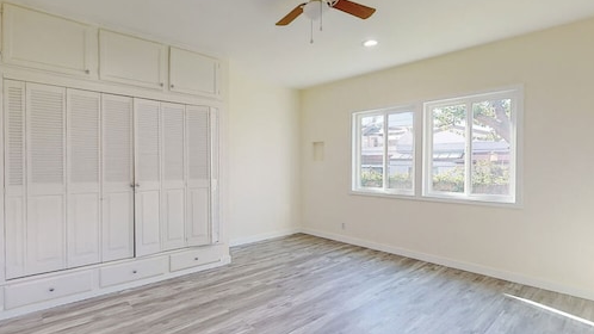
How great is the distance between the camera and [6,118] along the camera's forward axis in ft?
8.58

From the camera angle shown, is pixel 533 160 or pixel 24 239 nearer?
pixel 24 239

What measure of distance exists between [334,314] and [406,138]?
9.62 ft

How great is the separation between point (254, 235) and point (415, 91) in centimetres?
336

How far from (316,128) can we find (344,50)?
2.01 meters

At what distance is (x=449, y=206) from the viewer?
433 centimetres

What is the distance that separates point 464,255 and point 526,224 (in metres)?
0.79

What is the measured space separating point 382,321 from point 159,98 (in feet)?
10.6

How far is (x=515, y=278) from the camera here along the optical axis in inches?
149

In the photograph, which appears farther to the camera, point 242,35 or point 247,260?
point 247,260

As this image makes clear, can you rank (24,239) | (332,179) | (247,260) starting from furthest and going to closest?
(332,179) → (247,260) → (24,239)

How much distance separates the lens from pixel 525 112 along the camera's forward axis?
3727 mm

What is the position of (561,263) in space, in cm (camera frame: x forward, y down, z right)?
(352, 100, 273)

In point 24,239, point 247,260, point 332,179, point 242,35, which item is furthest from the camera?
point 332,179

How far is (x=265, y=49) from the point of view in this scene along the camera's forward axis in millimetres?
4017

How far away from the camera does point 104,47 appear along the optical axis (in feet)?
10.4

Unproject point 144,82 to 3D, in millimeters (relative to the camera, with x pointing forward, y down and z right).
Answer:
(3473, -941, -1716)

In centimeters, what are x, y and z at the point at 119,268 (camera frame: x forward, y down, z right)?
(326, 109, -190)

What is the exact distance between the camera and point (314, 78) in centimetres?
539

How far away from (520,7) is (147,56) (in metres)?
3.74

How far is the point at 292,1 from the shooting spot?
2.86 metres

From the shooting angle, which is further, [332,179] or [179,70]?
[332,179]

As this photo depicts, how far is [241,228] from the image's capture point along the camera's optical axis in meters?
5.22
